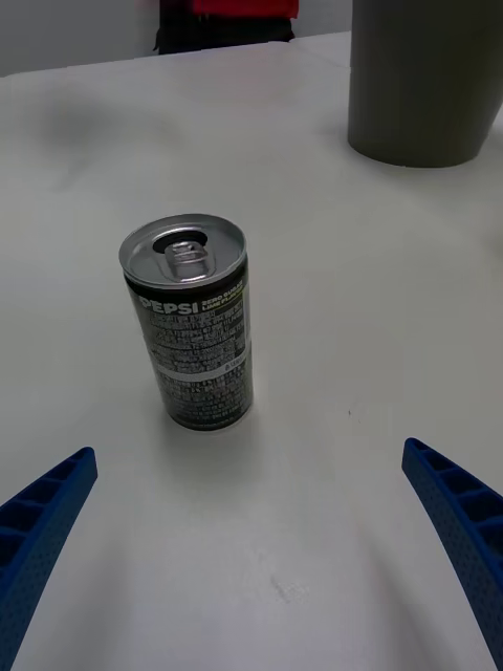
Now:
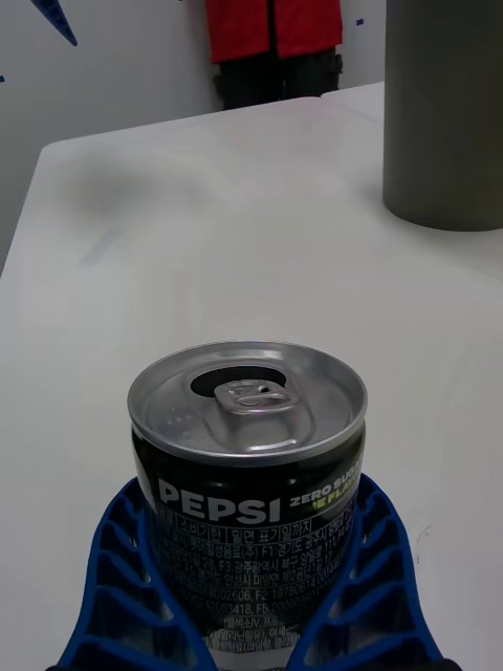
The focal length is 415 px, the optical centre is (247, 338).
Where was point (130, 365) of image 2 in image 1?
[113, 269]
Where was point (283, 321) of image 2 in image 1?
[252, 236]
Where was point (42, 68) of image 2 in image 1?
out of view
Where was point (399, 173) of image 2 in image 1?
[361, 110]
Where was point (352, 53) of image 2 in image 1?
[324, 0]
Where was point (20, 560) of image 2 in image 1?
[27, 410]
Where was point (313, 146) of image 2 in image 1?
[283, 88]
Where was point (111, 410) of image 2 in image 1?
[98, 303]
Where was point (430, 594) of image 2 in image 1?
[366, 424]
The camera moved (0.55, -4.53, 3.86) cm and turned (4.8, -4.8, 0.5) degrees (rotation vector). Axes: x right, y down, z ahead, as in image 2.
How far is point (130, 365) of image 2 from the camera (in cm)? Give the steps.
Same point in image 1: (113, 269)
Lens distortion: small
With the camera's turn undone = (113, 269) rotated by (-4.8, 4.8, -0.5) degrees = (151, 306)
Parallax in y = 306 - 365 = -59 px
Pixels from centre = 306 - 338 = -32 px
Depth = (focal length · move down - pixels from centre · move ahead) / parallax = (415 · (-4.53) - (-32) · 3.86) / (-59) = (-1879.95 - (-123.52)) / (-59) = -1756.43 / (-59) = 29.8 cm
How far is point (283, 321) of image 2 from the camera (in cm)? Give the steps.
Same point in image 1: (252, 236)
Lens distortion: small
With the camera's turn undone = (252, 236) rotated by (-4.8, 4.8, -0.5) degrees = (286, 272)
Parallax in y = 272 - 321 = -49 px
Pixels from centre = 272 - 338 = -66 px
Depth = (focal length · move down - pixels from centre · move ahead) / parallax = (415 · (-4.53) - (-66) · 3.86) / (-49) = (-1879.95 - (-254.76)) / (-49) = -1625.19 / (-49) = 33.2 cm
